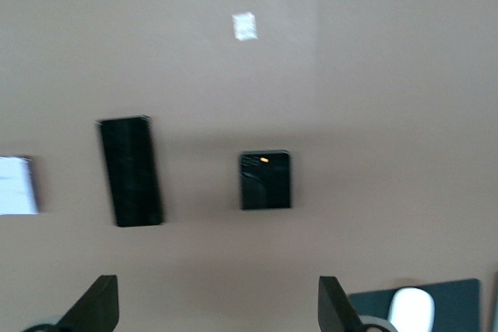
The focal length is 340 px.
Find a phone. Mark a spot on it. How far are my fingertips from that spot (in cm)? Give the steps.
Where the fingertips would meet: at (219, 284), depth ≈ 16.4 cm
Phone: at (125, 136), depth ≈ 46.8 cm
Forward = object depth - fingertip depth = 46.8 - 16.4 = 30.4 cm
Right of the fingertips ≈ -14.8 cm
Down from the fingertips ≈ -8.9 cm
Total distance = √(forward² + right² + down²) = √(30.4² + (-14.8)² + (-8.9)²) = 35.0 cm
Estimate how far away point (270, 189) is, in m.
0.48
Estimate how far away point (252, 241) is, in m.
0.51
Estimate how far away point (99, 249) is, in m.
0.52
